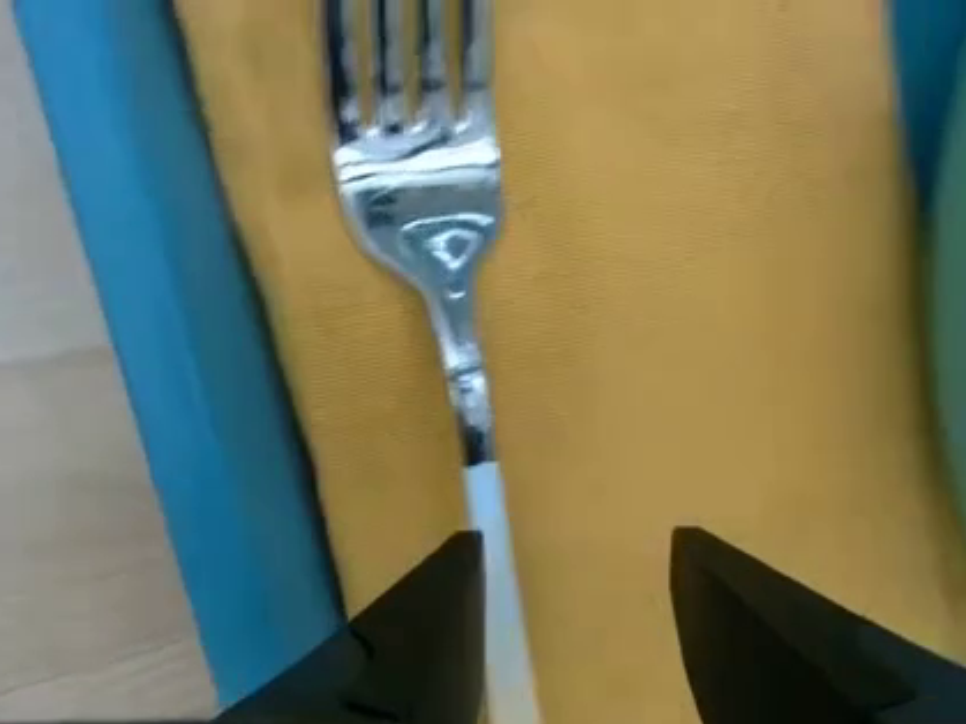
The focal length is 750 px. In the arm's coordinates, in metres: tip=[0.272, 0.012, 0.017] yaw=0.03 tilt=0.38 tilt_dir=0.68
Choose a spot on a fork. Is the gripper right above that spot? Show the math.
Fork: pixel (416, 153)
Going straight down, the gripper lands at: (521, 517)
Gap right in the picture ≈ -0.017 m
Gap up in the picture ≈ 0.061 m
Picture right, in the arm's axes = (cos(yaw), sin(yaw)) = (cos(0.03), sin(0.03)) = (1.000, 0.030)
Picture up, in the arm's axes = (-sin(yaw), cos(yaw)) = (-0.030, 1.000)
Move = gap right · picture right + gap up · picture up = -0.017 · (1.000, 0.030) + 0.061 · (-0.030, 1.000) = (-0.019, 0.060) m
Target = tip + move = (0.272, 0.012) + (-0.019, 0.060) = (0.253, 0.072) m
Distance to move = √((-0.019)² + 0.060²) = 0.063 m
Lined up (within 0.02 m)? 0.063 ≥ 0.02, so no
